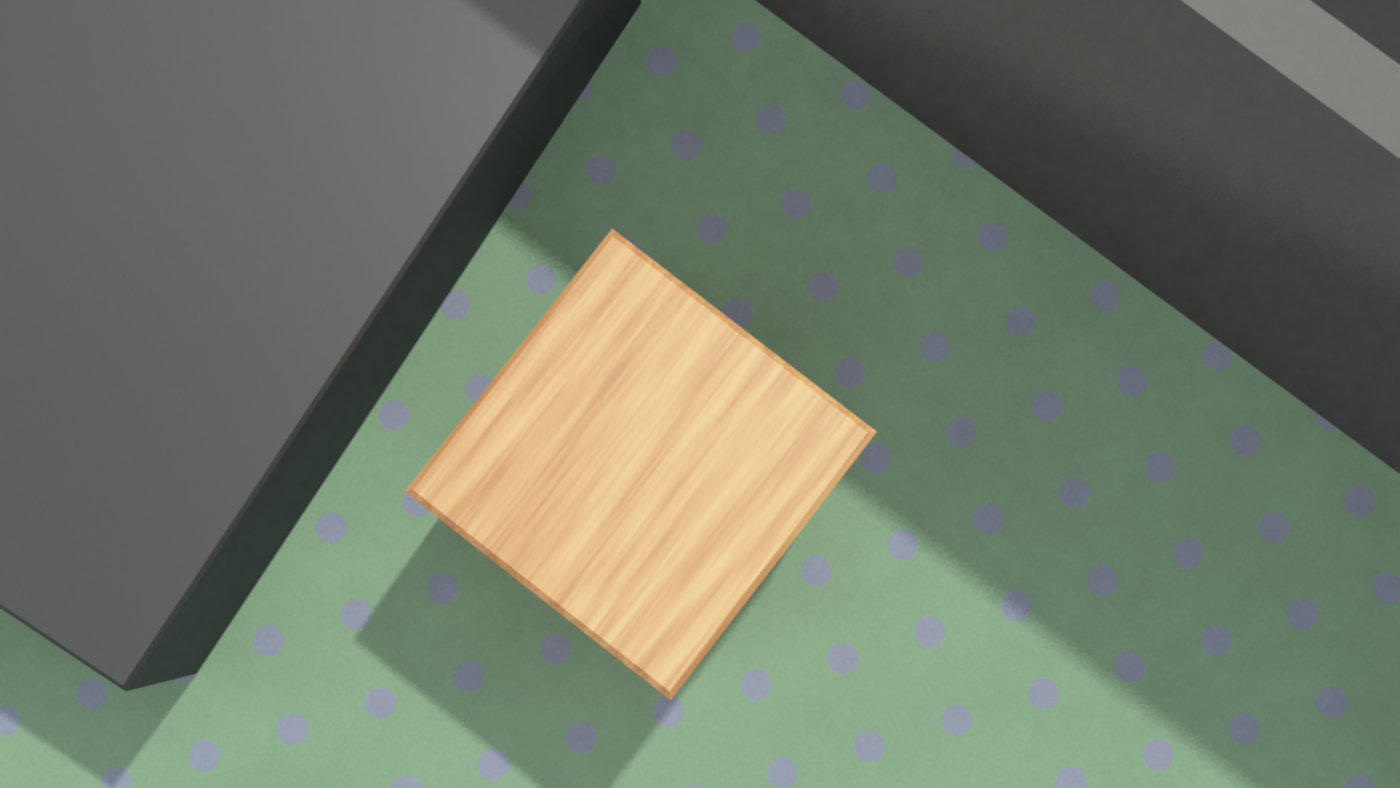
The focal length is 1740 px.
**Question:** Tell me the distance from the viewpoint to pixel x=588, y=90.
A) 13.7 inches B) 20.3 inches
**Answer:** A) 13.7 inches

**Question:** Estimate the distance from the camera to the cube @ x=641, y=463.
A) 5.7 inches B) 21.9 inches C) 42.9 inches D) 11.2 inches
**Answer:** D) 11.2 inches

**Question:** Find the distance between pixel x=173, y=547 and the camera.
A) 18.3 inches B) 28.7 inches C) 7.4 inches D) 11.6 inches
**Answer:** D) 11.6 inches

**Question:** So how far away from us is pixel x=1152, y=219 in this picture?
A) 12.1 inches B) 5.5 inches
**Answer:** A) 12.1 inches

